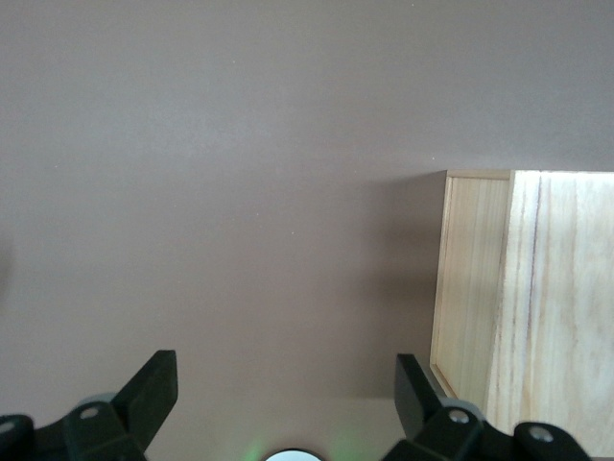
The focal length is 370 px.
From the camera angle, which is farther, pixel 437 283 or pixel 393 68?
pixel 437 283

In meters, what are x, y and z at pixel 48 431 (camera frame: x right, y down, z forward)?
(-0.074, 0.056, 0.105)

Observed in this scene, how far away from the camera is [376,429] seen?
2.243 feet

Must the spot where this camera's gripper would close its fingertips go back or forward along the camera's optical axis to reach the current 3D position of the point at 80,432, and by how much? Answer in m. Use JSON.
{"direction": "back", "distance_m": 0.063}

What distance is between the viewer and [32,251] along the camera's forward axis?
0.641 m

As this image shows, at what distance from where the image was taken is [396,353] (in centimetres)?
66.0

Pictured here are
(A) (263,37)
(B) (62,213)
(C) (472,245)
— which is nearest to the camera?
(C) (472,245)

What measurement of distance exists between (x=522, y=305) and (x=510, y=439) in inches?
14.46

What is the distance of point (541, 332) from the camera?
426 millimetres

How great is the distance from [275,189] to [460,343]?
0.369 metres

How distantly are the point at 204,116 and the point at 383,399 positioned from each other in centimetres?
58.2

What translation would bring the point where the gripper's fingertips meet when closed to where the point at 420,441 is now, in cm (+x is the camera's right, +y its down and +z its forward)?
(3.7, -1.2, -7.5)

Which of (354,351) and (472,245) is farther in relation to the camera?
(354,351)

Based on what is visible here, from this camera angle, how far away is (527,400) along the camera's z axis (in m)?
0.441

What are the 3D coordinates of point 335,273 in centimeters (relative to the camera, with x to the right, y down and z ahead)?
(4.3, 6.6, 63.9)

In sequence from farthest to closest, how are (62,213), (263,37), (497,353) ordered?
(62,213) → (263,37) → (497,353)

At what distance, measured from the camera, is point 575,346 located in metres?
0.428

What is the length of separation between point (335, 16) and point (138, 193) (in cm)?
42.7

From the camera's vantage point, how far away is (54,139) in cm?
61.1

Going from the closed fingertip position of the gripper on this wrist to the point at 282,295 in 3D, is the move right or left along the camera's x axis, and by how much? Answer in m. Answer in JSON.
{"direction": "left", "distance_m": 0.037}

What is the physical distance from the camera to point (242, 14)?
576mm

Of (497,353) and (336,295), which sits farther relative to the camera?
(336,295)

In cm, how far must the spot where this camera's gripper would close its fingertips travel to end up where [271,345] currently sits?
51.9

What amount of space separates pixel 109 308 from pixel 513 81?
0.778m

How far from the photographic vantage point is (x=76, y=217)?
631 millimetres

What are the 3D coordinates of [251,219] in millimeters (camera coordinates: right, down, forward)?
(-98, -25, 627)

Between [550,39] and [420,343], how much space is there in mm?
533
